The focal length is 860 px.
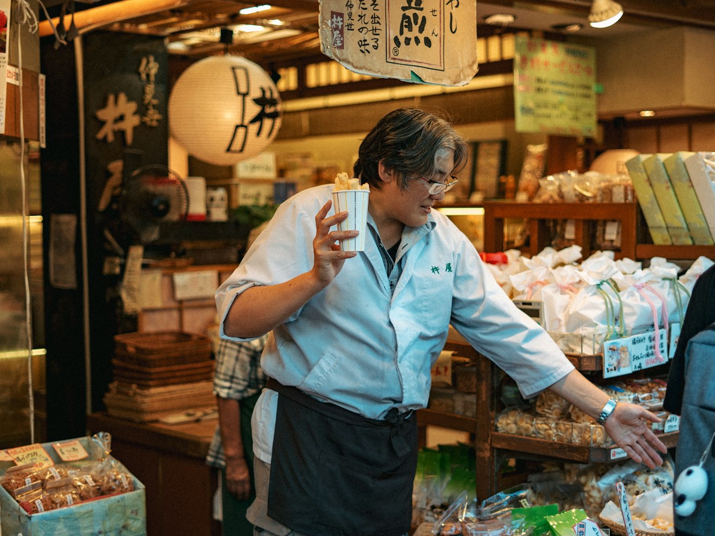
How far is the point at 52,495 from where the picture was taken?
2.45 metres

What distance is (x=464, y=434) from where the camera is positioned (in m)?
5.76

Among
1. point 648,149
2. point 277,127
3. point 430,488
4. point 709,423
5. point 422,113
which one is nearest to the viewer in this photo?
point 709,423

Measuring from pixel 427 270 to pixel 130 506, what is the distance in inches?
43.8

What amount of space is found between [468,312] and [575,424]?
0.48 m

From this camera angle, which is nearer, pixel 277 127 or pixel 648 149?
pixel 277 127

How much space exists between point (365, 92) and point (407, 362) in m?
5.51

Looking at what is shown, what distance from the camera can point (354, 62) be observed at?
2651 mm

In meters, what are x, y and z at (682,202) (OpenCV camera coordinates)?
(1.22, -0.25, 3.25)

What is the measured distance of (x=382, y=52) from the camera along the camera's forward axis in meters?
2.72

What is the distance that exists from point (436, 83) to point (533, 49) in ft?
9.12

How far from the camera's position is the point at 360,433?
2267 mm

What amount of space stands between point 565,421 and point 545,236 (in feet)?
4.63

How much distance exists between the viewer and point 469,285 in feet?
8.12

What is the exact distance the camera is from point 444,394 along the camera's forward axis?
3050 mm

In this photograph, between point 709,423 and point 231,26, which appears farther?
point 231,26

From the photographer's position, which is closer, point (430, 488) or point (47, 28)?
point (430, 488)

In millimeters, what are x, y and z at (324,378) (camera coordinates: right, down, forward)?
(-85, 285, 2215)

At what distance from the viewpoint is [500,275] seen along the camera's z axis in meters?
3.03

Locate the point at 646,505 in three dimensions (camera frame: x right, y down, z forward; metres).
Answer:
(0.90, 0.74, 2.69)

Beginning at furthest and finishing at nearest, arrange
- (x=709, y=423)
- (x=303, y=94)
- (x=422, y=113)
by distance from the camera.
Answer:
1. (x=303, y=94)
2. (x=422, y=113)
3. (x=709, y=423)

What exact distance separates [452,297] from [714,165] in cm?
138

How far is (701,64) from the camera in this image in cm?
557
